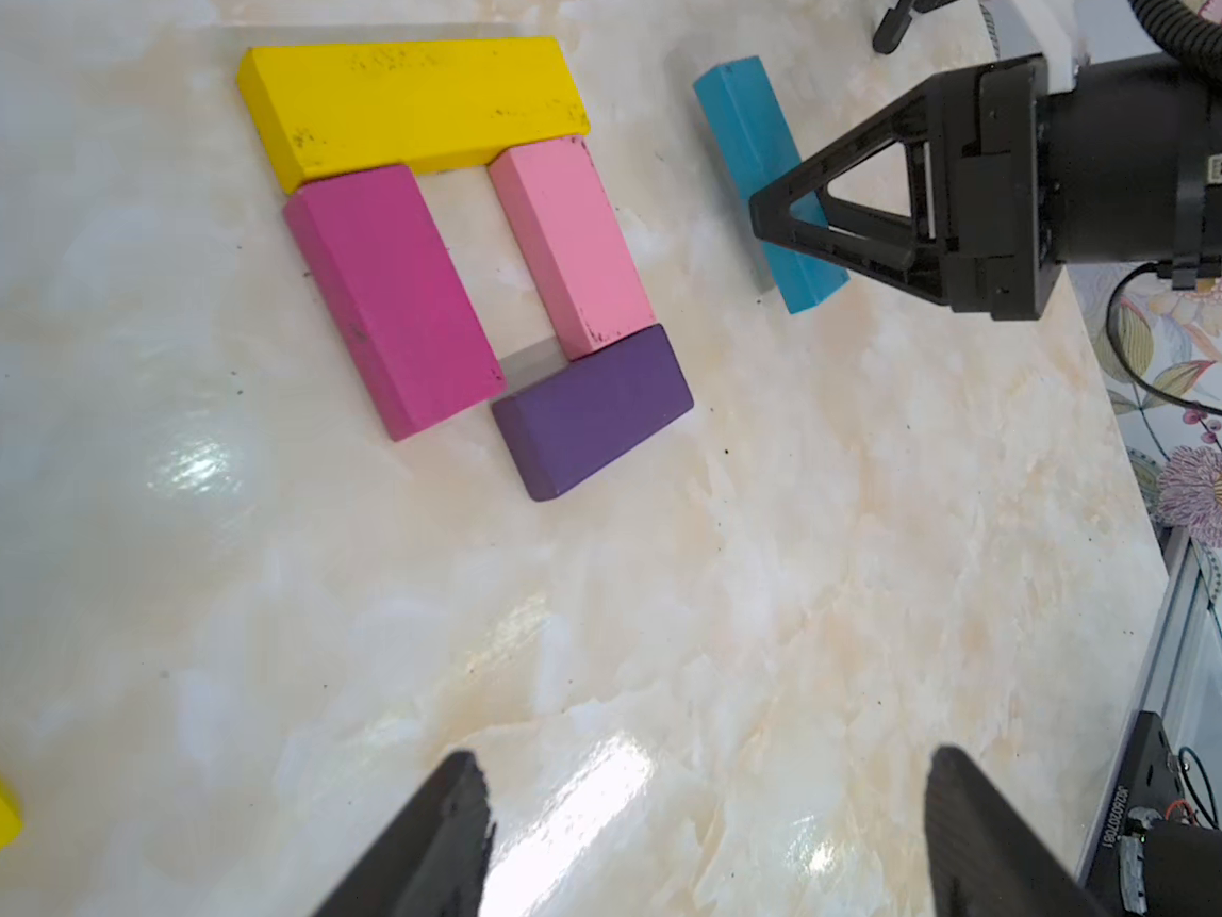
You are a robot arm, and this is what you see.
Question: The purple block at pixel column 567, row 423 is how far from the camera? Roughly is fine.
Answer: I'd say 20 centimeters.

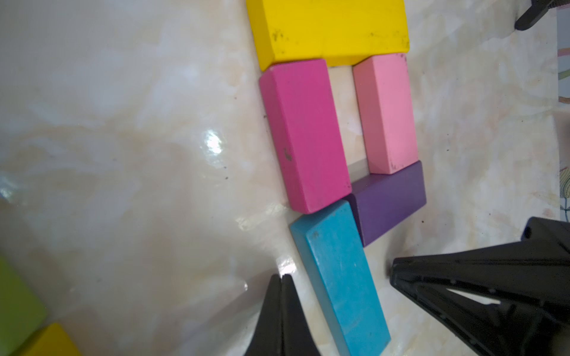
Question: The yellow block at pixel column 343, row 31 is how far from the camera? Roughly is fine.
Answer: I'd say 9 centimeters.

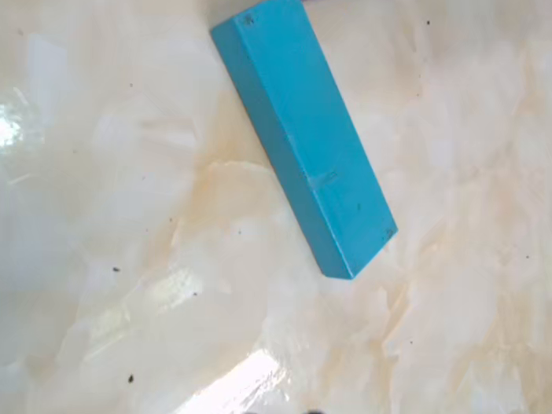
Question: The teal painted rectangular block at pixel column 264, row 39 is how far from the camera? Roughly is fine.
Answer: I'd say 16 centimeters.

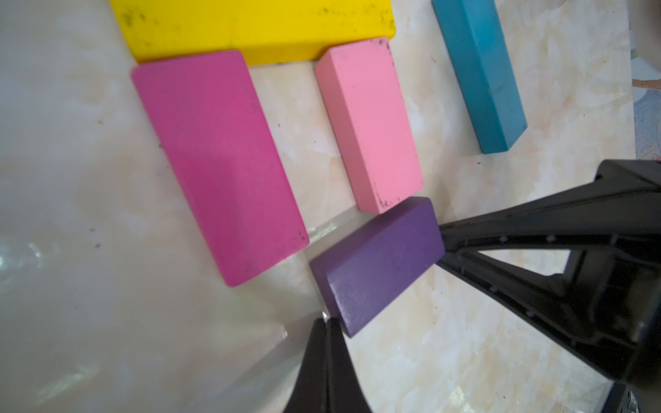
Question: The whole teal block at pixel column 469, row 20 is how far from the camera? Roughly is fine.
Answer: I'd say 11 centimeters.

